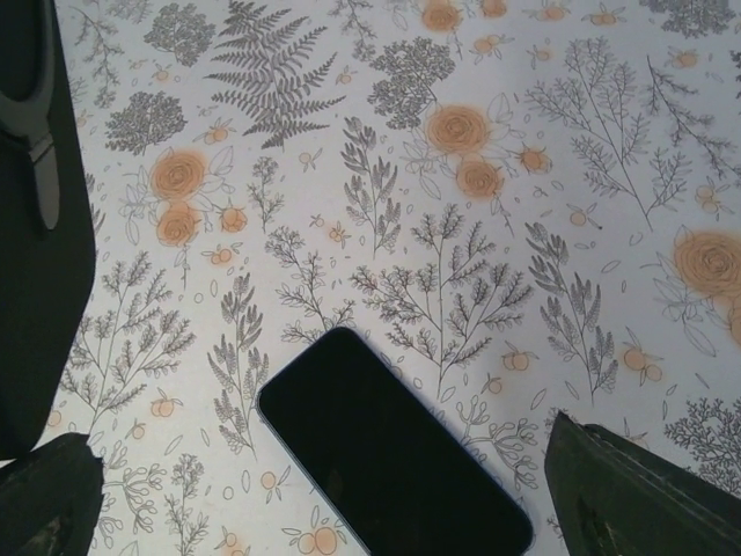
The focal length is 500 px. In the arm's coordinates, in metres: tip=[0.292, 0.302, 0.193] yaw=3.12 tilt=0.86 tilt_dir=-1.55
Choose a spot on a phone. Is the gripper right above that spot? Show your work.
Phone: pixel (321, 438)
Spot straight below the gripper: (355, 487)
Error right in the image ≈ -0.019 m
Error up in the image ≈ 0.025 m
Image right, in the arm's axes = (cos(yaw), sin(yaw)) = (cos(3.12), sin(3.12)) = (-1.000, 0.022)
Image up, in the arm's axes = (-sin(yaw), cos(yaw)) = (-0.022, -1.000)
Move = error right · image right + error up · image up = -0.019 · (-1.000, 0.022) + 0.025 · (-0.022, -1.000) = (0.018, -0.025) m
Target = tip + move = (0.292, 0.302) + (0.018, -0.025) = (0.310, 0.277) m
Distance to move = √(0.018² + (-0.025)²) = 0.031 m
Lined up (within 0.02 m)? 0.031 ≥ 0.02, so no
